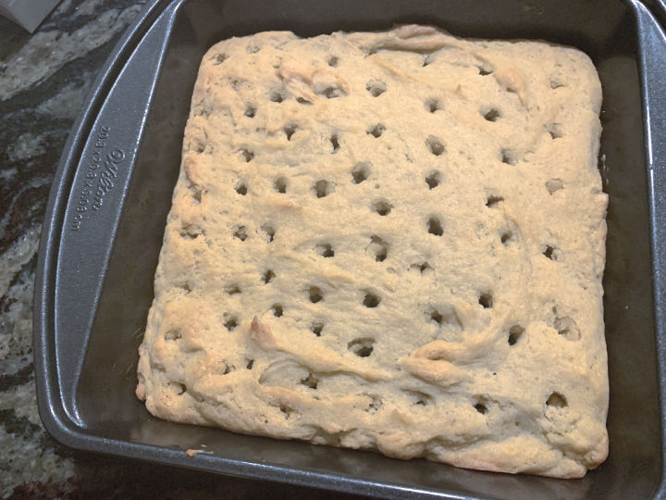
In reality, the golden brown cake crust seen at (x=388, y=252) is 173 millimetres wide.
